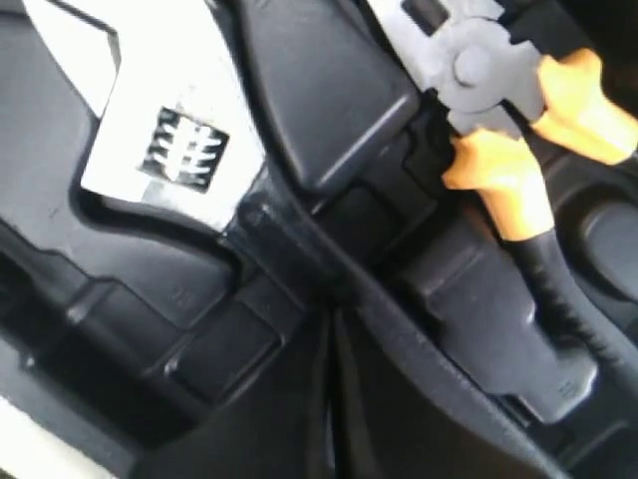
<question>Can you tell how far the spot at pixel column 110, row 337 is from the camera (m)? Reply in plain English.</question>
<answer>Depth: 0.127 metres.</answer>
<question>What's the as-the-crow-flies distance from the orange-handled pliers at column 493, row 165 to the spot at pixel column 330, row 276 (m)? Reply in plain English.</question>
<answer>Just about 0.047 metres.</answer>
<question>Between the spot at pixel column 106, row 313 and the spot at pixel column 303, row 63, how far is it (m)? Reply in plain English.</question>
<answer>Around 0.080 metres.</answer>
<question>Let me know the depth of the orange-handled pliers at column 493, row 165. I need it in m. Reply in plain English.</question>
<answer>The orange-handled pliers at column 493, row 165 sits about 0.117 metres away.</answer>
<question>How much is the distance from the spot at pixel column 510, row 329 to the spot at pixel column 436, row 148 (m)? Reply in plain English.</question>
<answer>About 0.049 metres, straight-line.</answer>
<question>I want to know how far the spot at pixel column 510, row 329 is from the camera. I need it in m. Reply in plain English.</question>
<answer>0.123 metres or so.</answer>
<question>Which one's further back, the spot at pixel column 303, row 63 or the spot at pixel column 106, row 313? Reply in plain English.</question>
<answer>The spot at pixel column 106, row 313 is more distant.</answer>
<question>Depth of the spot at pixel column 493, row 420 from the viewer (m)? Reply in plain English.</question>
<answer>0.128 metres or so.</answer>
